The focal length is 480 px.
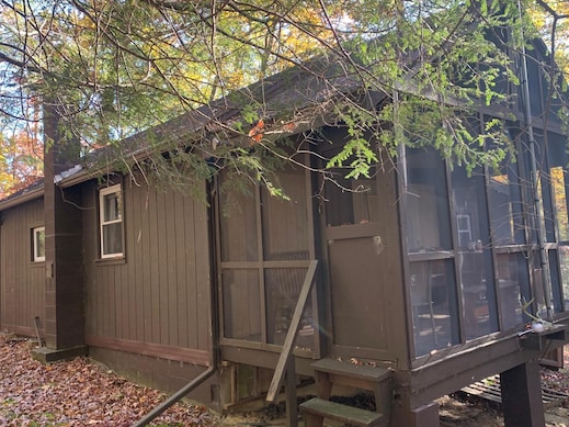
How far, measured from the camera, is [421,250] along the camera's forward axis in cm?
408

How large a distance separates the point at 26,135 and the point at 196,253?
2251mm

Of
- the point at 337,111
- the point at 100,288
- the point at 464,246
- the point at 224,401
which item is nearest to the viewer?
the point at 337,111

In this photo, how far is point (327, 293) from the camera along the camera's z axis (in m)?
4.40

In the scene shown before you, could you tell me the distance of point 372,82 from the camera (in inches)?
130

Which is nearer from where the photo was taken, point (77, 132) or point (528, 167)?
point (77, 132)

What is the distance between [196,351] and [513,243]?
3876mm

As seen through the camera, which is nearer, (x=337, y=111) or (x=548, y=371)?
(x=337, y=111)

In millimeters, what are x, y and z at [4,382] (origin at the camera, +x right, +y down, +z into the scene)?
(-3998, 2417, 6956)

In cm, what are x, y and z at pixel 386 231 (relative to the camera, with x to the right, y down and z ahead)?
(85, 15, 395)

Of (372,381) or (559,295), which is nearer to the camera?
(372,381)

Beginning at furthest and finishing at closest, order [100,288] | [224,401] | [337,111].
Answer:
1. [100,288]
2. [224,401]
3. [337,111]

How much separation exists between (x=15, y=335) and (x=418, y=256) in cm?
982

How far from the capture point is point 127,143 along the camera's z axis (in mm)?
4886

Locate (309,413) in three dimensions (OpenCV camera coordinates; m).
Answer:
(0.21, 1.66, 3.96)

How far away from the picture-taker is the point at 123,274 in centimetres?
736

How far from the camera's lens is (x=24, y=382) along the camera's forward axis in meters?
6.88

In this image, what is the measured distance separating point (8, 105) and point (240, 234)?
2520 millimetres

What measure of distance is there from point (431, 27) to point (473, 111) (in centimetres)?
144

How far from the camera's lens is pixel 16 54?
4.22m

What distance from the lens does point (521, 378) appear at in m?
5.11

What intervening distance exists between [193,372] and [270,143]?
3140mm

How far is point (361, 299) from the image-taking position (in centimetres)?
417
